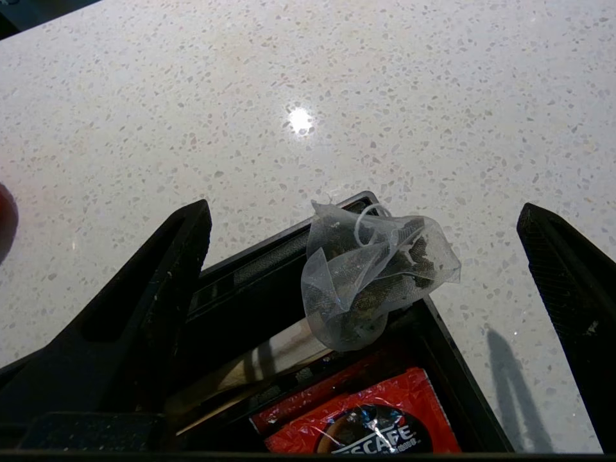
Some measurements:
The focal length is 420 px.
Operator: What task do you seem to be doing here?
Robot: Picking up or placing a tea bag
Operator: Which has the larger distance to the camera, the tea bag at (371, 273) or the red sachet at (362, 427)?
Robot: the red sachet
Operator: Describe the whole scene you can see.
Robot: A black compartmented tray sits on a pale, speckled countertop, holding red packaging and some light-coloured items. A translucent mesh bag with dark contents rests over the tray between two black gripper fingers. A bright light reflects off the glossy counter.
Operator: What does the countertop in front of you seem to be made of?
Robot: Polished speckled stone or quartz
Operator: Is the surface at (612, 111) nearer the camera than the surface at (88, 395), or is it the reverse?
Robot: the surface at (88, 395)
